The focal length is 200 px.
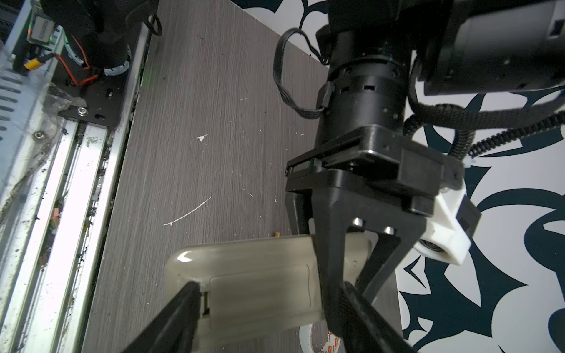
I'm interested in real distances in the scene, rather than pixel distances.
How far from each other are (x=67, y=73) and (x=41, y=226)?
0.176m

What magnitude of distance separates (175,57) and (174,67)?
1.8 cm

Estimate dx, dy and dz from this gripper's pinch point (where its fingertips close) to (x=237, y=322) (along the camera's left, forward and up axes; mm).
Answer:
(15, 6, -18)

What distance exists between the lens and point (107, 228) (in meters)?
0.260

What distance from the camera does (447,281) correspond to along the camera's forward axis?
52.8cm

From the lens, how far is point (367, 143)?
0.087 metres

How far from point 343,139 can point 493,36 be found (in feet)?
0.296

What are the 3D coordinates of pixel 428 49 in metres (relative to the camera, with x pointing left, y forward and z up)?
(-0.096, 0.119, 0.073)

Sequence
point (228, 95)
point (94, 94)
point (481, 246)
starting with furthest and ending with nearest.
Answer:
point (481, 246)
point (228, 95)
point (94, 94)

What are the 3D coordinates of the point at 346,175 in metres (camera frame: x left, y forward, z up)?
(-0.039, 0.102, 0.002)

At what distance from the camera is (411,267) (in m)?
0.594

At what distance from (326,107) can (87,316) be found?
0.331 m

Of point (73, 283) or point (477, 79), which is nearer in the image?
point (477, 79)

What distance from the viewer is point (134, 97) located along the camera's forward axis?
1.002 feet

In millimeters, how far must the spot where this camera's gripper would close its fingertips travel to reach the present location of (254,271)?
14

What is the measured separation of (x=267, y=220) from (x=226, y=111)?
21.3 cm

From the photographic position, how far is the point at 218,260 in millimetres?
102

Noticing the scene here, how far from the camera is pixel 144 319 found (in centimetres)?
25.4

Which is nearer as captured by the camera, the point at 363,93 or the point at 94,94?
the point at 363,93

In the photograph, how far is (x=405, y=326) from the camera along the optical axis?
583mm

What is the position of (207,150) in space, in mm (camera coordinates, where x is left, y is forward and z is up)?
(109, 345, 47)

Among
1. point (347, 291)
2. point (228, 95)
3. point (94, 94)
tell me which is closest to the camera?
point (347, 291)

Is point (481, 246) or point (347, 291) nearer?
point (347, 291)

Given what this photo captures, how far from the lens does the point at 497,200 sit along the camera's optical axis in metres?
0.481

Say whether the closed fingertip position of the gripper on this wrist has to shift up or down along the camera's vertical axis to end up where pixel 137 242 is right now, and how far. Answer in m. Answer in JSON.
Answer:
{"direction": "down", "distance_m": 0.030}

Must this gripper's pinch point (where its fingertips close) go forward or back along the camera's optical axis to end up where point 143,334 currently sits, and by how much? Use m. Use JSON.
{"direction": "back", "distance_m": 0.035}

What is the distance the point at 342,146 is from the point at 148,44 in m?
0.380
